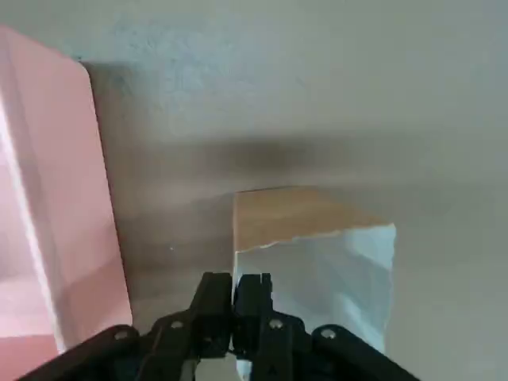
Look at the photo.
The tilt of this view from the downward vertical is 15°.
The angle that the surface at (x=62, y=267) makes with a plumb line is 6°.
